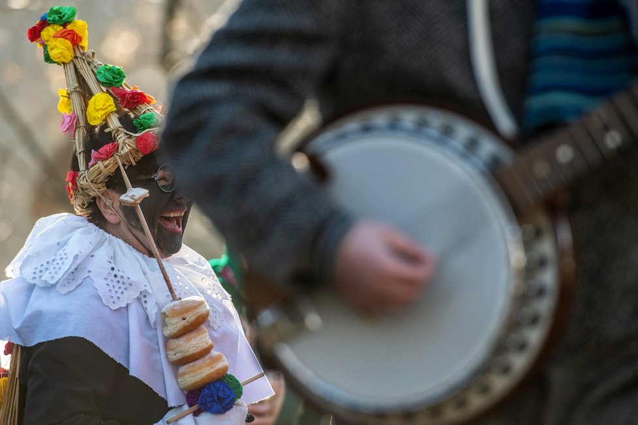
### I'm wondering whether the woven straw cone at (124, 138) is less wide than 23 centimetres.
yes

